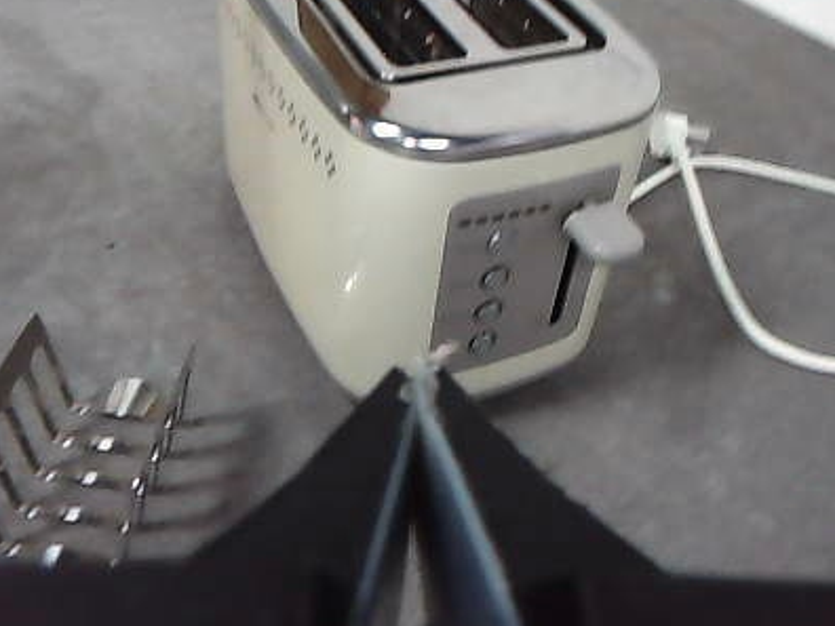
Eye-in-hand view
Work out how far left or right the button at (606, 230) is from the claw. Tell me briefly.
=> 0.072 meters to the right, approximately.
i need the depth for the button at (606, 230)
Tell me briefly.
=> About 0.395 meters from the camera.
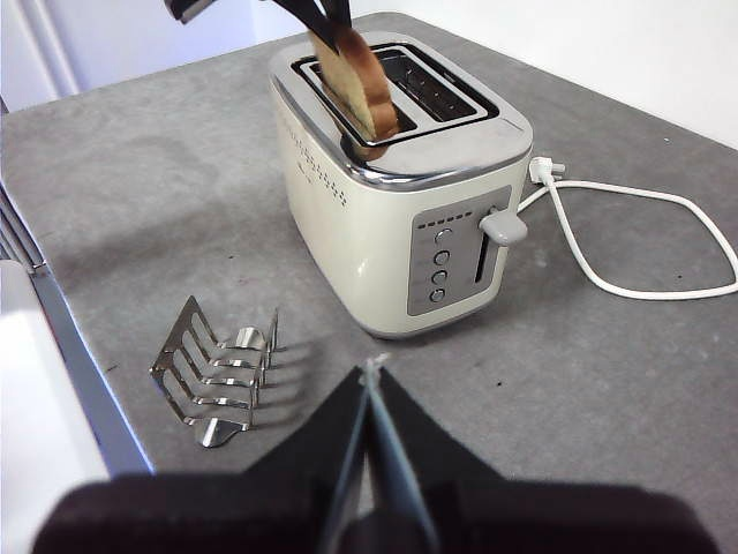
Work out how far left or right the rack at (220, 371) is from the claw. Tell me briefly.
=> 0.134 meters to the left, approximately.
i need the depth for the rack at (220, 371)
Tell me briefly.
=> About 0.445 meters from the camera.
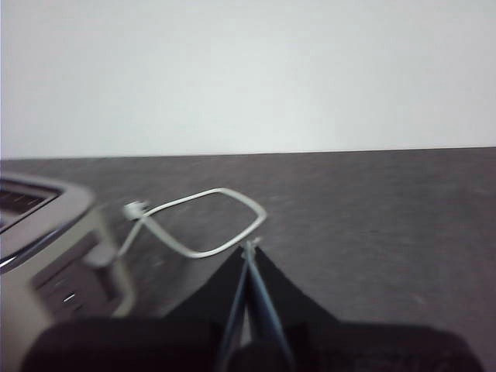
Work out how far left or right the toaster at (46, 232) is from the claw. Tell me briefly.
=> 0.194 meters to the left, approximately.
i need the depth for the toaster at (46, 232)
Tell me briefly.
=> About 0.329 meters from the camera.
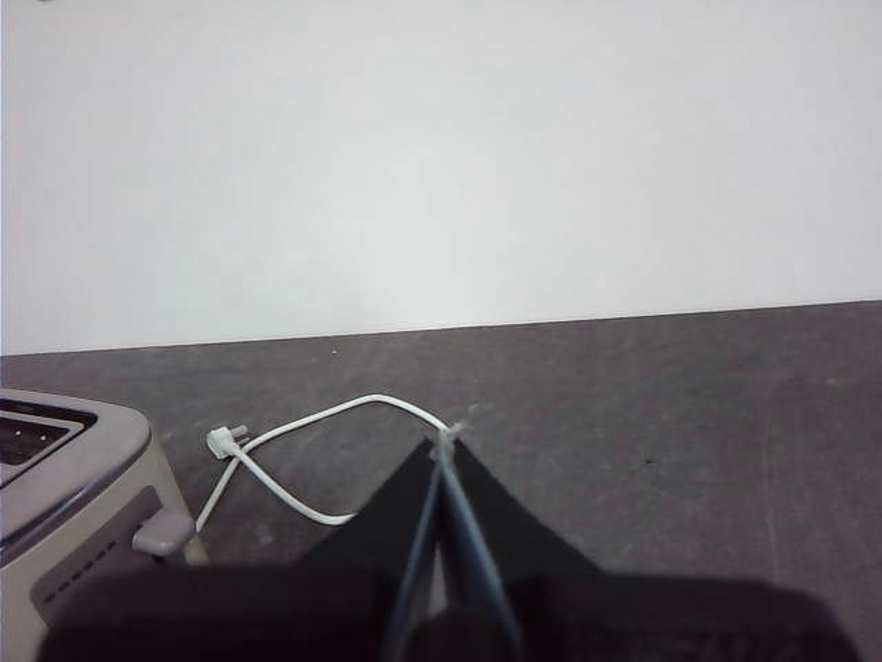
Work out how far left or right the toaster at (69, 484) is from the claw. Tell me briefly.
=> 0.205 meters to the left, approximately.
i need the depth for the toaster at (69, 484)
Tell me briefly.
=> About 0.335 meters from the camera.
